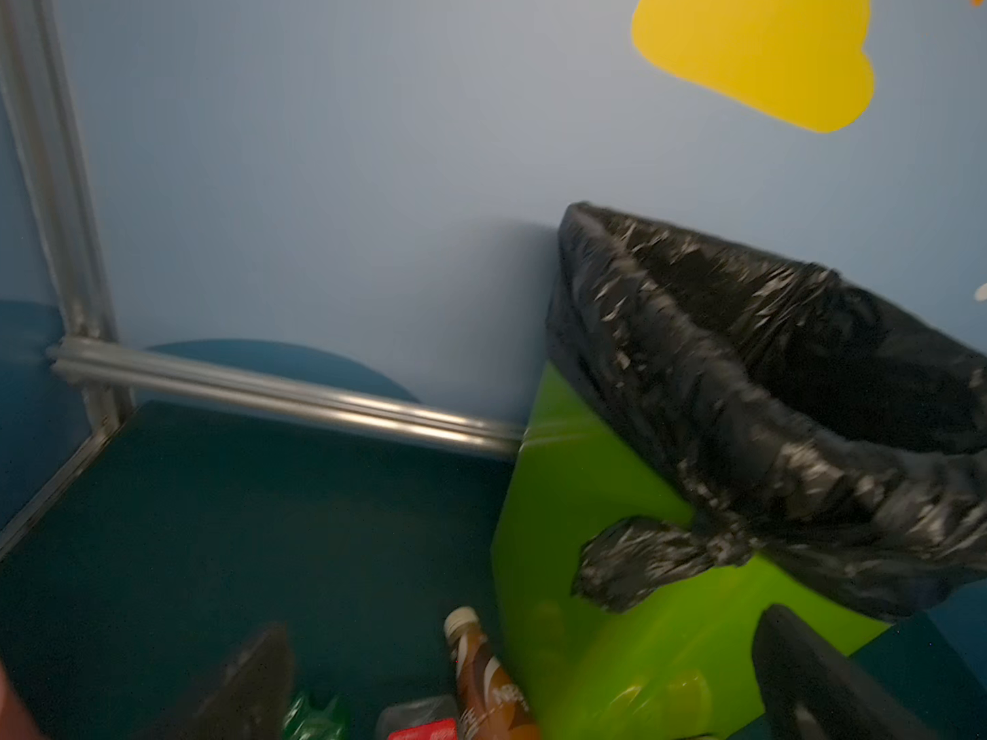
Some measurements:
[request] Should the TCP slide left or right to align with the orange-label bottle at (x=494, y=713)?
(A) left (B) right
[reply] A
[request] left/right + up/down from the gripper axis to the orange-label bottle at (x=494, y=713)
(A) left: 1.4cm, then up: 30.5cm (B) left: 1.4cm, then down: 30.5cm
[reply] B
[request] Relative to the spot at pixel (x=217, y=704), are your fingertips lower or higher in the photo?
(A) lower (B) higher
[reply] B
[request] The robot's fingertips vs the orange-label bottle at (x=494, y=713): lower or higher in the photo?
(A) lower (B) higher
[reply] B
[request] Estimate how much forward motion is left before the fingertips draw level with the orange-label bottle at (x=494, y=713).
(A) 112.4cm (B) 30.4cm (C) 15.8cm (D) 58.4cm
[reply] C
